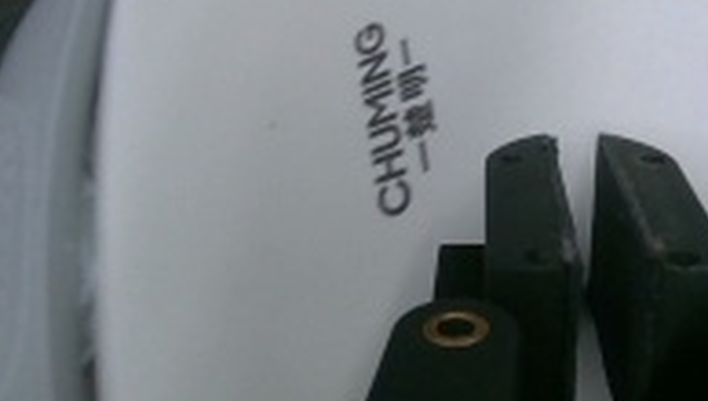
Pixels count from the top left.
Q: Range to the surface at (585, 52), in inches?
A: 4.9
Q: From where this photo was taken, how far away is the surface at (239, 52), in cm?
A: 17.1
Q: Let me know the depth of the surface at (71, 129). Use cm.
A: 17.8
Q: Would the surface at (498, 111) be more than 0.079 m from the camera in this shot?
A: Yes.
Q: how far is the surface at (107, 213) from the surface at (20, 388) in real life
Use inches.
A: 1.4
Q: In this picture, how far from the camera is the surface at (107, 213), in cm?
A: 16.8
